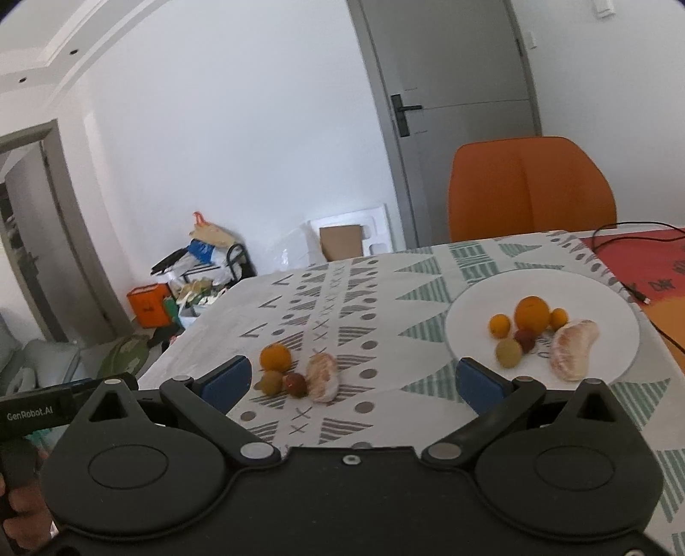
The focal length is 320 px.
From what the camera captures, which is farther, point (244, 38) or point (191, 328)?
point (244, 38)

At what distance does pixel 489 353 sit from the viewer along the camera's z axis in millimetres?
292

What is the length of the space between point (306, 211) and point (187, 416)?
184.0 centimetres

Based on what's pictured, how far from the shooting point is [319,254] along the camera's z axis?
5.942 ft

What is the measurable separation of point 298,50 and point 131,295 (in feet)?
7.314

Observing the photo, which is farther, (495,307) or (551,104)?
(551,104)

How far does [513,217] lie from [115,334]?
311.8 centimetres

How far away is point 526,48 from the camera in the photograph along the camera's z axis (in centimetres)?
115.5

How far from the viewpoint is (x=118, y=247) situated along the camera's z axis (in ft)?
7.171

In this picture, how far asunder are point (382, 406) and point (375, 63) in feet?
5.487

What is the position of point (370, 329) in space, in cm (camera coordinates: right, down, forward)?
(2.2, 5.6, 38.9)

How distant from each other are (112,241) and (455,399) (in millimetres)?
2865

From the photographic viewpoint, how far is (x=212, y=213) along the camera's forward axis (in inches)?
75.93

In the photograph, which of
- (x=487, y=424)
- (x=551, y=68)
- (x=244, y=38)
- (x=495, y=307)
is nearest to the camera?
(x=487, y=424)

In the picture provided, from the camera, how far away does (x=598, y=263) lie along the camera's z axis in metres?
0.350

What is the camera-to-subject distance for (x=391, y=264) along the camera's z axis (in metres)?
0.546

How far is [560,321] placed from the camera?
279mm

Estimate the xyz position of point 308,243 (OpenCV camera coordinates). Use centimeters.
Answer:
(-24.1, -22.0, 174.7)

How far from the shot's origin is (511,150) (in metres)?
0.722

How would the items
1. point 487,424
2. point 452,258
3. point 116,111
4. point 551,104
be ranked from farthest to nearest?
point 116,111 > point 551,104 > point 452,258 > point 487,424

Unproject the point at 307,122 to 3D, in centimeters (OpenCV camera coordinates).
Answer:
(-24.5, -88.4, 159.1)

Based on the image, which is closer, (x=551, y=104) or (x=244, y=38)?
(x=551, y=104)

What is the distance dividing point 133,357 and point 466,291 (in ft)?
8.019
